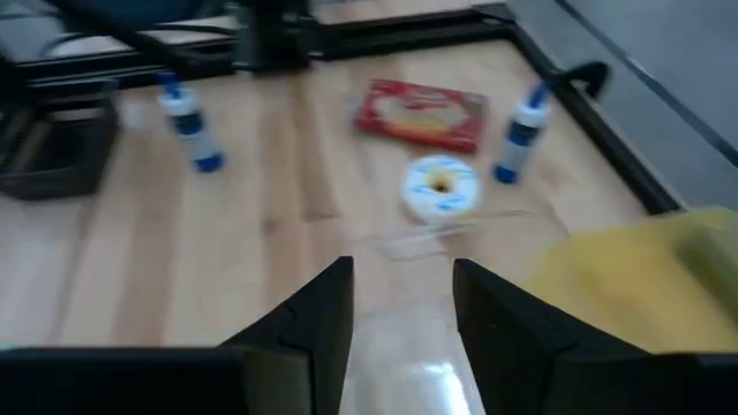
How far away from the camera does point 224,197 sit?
418 mm

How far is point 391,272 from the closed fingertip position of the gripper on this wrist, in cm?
25.4

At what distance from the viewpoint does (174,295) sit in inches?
13.70

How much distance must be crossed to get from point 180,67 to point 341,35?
9.75 inches

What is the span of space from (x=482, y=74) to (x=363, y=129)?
215mm

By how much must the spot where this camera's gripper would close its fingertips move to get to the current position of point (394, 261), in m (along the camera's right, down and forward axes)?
(0.014, 0.032, 0.258)

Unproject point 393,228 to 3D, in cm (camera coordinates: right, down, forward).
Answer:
(2.5, 2.0, 39.0)

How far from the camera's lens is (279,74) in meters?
0.558

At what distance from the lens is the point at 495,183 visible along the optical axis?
42.6 cm

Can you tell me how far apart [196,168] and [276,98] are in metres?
0.153

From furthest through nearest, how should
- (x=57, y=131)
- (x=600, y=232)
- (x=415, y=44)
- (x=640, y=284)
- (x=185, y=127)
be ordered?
(x=415, y=44) > (x=57, y=131) > (x=185, y=127) > (x=640, y=284) > (x=600, y=232)

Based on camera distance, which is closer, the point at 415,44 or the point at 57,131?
the point at 57,131

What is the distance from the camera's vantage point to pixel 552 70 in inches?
20.90

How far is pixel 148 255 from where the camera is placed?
0.374 meters

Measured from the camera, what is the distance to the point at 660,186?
1.326ft

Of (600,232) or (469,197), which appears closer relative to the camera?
(600,232)

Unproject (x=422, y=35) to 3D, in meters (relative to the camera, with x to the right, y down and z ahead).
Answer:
(0.083, -0.277, 0.590)

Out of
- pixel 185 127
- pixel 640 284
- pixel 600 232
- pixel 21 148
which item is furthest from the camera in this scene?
pixel 21 148

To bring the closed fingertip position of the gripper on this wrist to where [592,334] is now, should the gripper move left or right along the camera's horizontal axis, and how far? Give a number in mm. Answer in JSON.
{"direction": "right", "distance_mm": 27}

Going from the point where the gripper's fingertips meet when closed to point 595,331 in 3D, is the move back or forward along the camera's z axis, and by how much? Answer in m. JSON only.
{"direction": "back", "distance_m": 0.045}

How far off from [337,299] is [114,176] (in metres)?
0.469

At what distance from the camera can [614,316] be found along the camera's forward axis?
331 mm

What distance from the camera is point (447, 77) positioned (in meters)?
0.547

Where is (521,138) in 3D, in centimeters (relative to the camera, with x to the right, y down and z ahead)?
(15.2, -7.1, 37.4)

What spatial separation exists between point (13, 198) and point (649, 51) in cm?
292.1

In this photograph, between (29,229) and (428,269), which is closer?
(428,269)

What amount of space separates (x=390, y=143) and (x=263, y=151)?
157 millimetres
